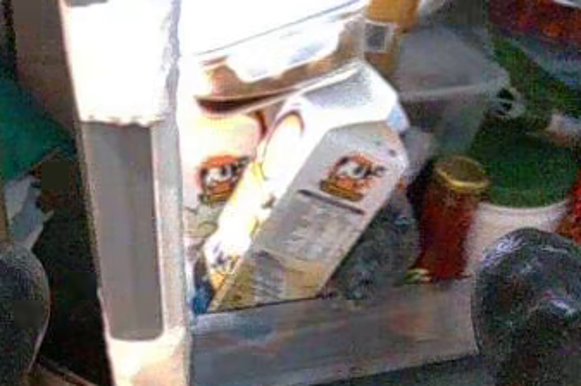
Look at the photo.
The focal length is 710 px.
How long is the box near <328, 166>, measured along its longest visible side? 7.1 inches
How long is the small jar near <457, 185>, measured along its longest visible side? 3.8 inches
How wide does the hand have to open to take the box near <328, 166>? 3.6 inches
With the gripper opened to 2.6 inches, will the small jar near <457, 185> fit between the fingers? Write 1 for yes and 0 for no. 1
